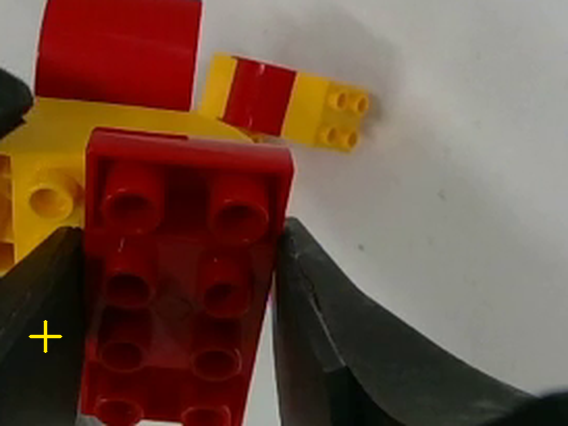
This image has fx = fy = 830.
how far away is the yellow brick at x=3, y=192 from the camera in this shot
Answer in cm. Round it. 15
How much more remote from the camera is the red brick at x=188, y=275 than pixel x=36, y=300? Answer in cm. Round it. 3
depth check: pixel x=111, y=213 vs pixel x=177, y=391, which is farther pixel x=177, y=391
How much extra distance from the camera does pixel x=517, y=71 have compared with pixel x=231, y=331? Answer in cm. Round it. 21
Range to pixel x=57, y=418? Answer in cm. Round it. 11
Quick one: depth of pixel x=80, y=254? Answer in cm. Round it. 13
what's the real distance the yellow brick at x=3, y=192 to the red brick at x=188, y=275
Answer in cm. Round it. 4
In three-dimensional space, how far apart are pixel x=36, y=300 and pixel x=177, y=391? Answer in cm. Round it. 5
